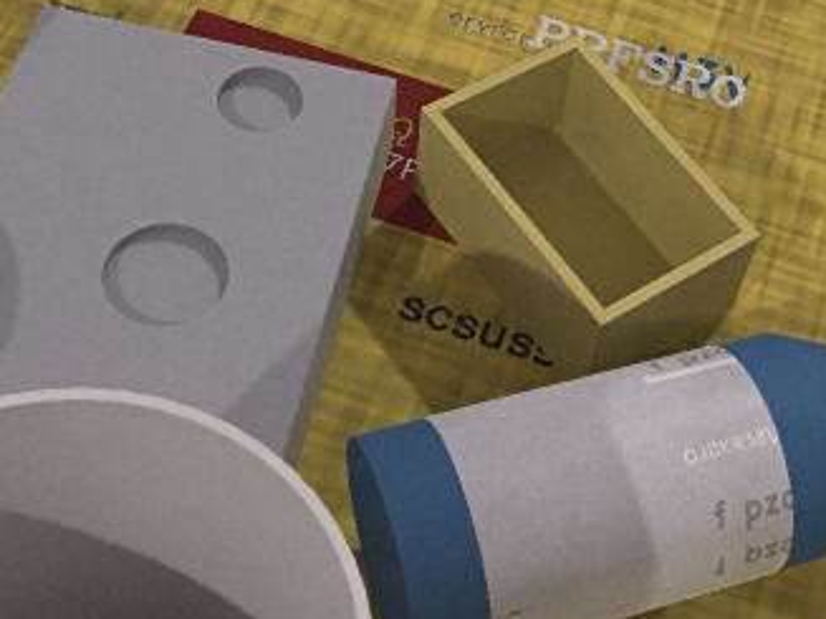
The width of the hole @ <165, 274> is 0.03 m.
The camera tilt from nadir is 33 deg.
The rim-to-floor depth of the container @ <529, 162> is 0.03 m.
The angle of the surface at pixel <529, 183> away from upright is 90 deg.
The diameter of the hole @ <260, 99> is 0.02 m.
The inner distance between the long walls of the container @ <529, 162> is 0.04 m.
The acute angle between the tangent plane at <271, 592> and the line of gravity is 1 deg.
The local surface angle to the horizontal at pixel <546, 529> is 30 deg.
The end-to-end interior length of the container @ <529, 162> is 0.06 m.
